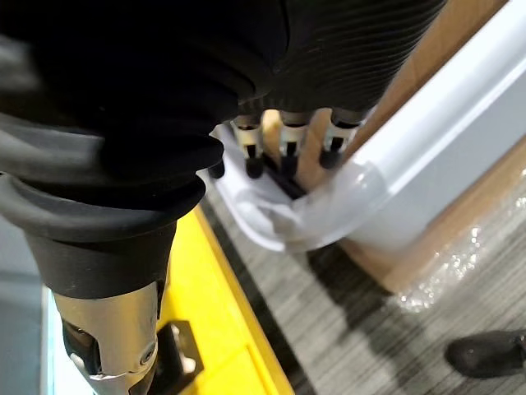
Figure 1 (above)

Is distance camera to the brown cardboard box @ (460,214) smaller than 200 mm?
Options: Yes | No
No
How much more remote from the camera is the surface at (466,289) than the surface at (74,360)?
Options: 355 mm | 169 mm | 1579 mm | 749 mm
355 mm
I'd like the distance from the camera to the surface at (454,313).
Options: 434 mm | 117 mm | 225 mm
434 mm
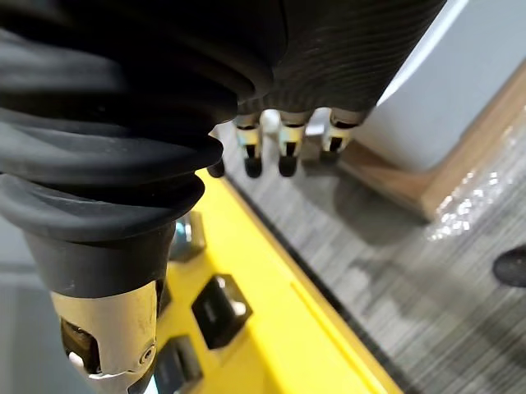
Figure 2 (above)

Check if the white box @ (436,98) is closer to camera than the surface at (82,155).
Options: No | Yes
No
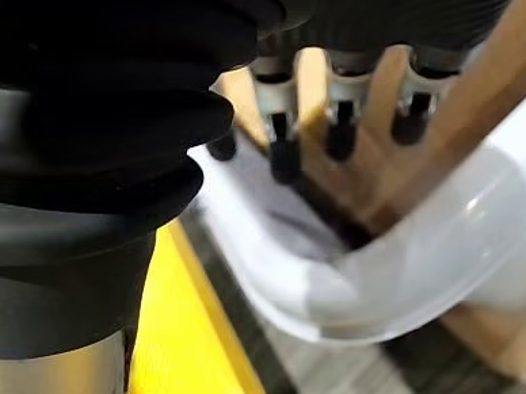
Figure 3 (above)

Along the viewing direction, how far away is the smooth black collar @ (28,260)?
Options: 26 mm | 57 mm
57 mm
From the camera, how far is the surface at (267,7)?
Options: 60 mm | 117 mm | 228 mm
60 mm
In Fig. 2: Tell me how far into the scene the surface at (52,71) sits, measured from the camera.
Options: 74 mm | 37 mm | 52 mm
37 mm
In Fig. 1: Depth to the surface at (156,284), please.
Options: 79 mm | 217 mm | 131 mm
79 mm
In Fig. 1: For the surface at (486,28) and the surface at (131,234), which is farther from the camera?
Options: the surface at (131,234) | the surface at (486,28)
the surface at (486,28)
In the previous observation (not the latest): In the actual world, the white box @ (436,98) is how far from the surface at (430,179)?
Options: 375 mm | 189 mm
189 mm
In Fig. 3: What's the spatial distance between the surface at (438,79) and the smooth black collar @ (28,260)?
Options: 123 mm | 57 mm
123 mm
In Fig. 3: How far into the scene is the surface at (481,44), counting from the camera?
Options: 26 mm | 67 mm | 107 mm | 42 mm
107 mm
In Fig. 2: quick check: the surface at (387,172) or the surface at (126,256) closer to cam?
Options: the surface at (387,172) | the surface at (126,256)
the surface at (126,256)
